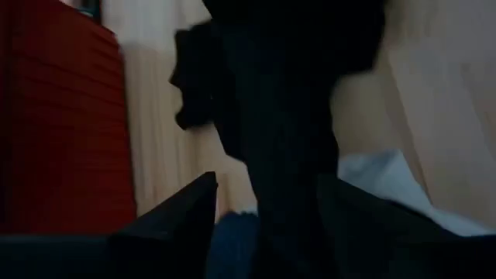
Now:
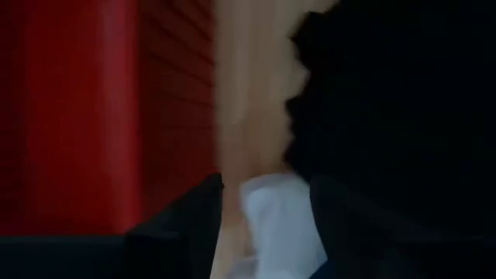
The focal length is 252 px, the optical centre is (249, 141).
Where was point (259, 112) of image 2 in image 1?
[159, 189]
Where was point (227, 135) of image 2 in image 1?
[142, 213]
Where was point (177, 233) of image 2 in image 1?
on the gripper
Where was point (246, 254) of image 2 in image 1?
out of view
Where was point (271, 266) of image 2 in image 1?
out of view
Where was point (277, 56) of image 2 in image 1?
[165, 140]
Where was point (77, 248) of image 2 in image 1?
on the gripper
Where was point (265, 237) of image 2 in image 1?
out of view
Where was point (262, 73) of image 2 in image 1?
[158, 156]
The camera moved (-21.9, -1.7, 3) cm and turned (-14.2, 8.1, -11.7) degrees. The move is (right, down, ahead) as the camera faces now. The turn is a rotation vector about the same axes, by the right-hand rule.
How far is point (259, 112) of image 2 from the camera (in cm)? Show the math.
Same point in image 1: (159, 189)
Lens distortion: small
Corrected for the turn = (159, 189) rotated by (14.2, -8.1, 11.7) degrees = (115, 103)
Parallax in x = 115 - 259 = -144 px
Pixels from centre = 115 - 249 = -134 px
Depth = (focal length · move right - pixels from centre · move ahead) / parallax = (252 · (-21.9) - (-134) · 3) / (-144) = (-5518.8 - (-402)) / (-144) = -5116.8 / (-144) = 35.5 cm
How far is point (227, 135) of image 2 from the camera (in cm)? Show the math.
Same point in image 1: (142, 213)
Lens distortion: small
Corrected for the turn = (142, 213) rotated by (14.2, -8.1, 11.7) degrees = (94, 124)
Parallax in x = 94 - 227 = -133 px
Pixels from centre = 94 - 249 = -155 px
Depth = (focal length · move right - pixels from centre · move ahead) / parallax = (252 · (-21.9) - (-155) · 3) / (-133) = (-5518.8 - (-465)) / (-133) = -5053.8 / (-133) = 38.0 cm
